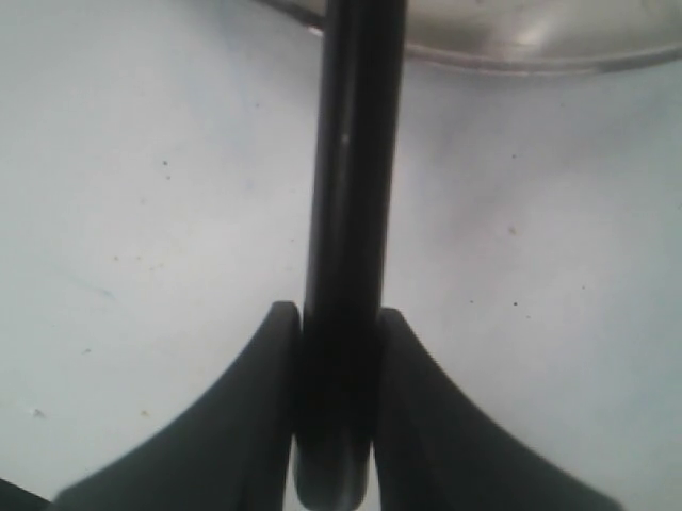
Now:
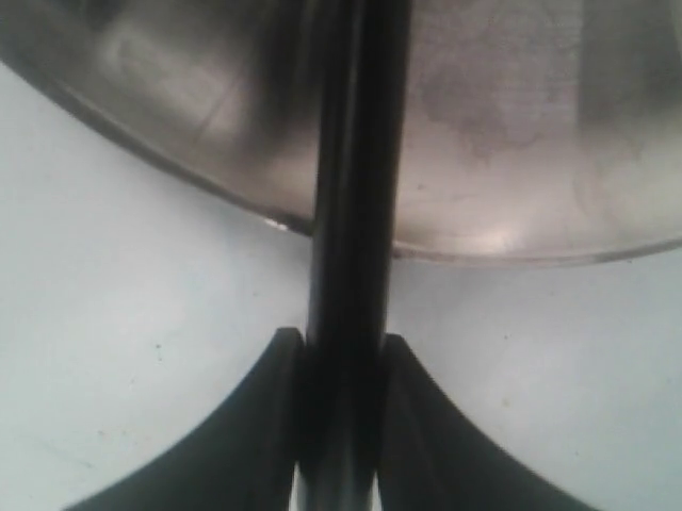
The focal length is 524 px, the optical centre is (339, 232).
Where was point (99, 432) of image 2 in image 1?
[112, 269]
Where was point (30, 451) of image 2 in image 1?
[45, 289]
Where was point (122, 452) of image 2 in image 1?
[135, 292]
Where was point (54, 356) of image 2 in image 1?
[63, 182]
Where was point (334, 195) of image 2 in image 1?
moved
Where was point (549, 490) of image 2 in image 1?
on the gripper
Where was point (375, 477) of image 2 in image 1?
on the gripper
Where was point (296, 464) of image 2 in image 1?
on the gripper
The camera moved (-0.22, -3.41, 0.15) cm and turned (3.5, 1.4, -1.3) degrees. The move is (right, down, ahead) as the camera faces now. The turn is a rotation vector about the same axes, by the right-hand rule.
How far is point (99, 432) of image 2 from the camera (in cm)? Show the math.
In image 1: (112, 269)
Lens distortion: small
Corrected for the turn = (112, 269) rotated by (-3.5, -1.4, 1.3) degrees = (94, 297)
Shift in y = 297 − 432 = -135 px
Pixels from centre = 297 − 232 = 65 px
Depth = (focal length × move down − pixels from centre × move ahead) ÷ shift = (524 × (-3.41) − 65 × 0.15) ÷ (-135) = (-1786.84 − 9.75) ÷ (-135) = -1796.59 ÷ (-135) = 13.3 cm
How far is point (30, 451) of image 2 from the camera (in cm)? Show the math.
In image 1: (45, 289)
Lens distortion: small
Corrected for the turn = (45, 289) rotated by (-3.5, -1.4, 1.3) degrees = (24, 316)
Shift in y = 316 − 451 = -135 px
Pixels from centre = 316 − 232 = 84 px
Depth = (focal length × move down − pixels from centre × move ahead) ÷ shift = (524 × (-3.41) − 84 × 0.15) ÷ (-135) = (-1786.84 − 12.6) ÷ (-135) = -1799.44 ÷ (-135) = 13.3 cm
